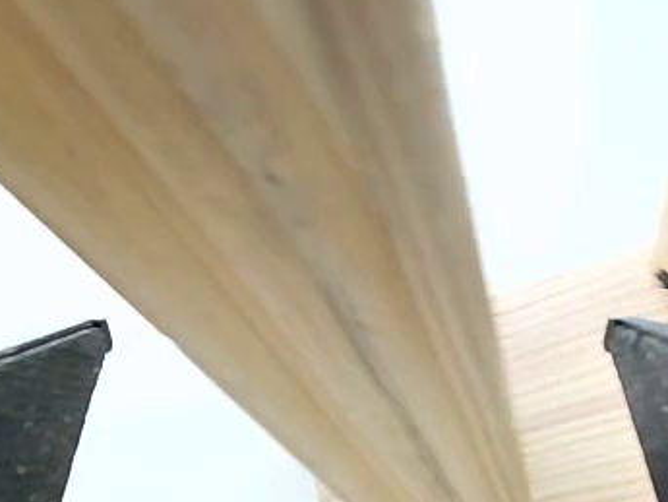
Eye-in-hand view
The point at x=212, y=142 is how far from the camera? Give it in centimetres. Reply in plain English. Measured from the camera, the point at x=212, y=142 is 6.9 centimeters away.
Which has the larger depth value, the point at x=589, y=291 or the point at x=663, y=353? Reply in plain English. When the point at x=589, y=291 and the point at x=663, y=353 are compared by camera distance, the farther is the point at x=589, y=291.
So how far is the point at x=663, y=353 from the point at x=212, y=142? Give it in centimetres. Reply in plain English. The point at x=663, y=353 and the point at x=212, y=142 are 6.9 centimeters apart.
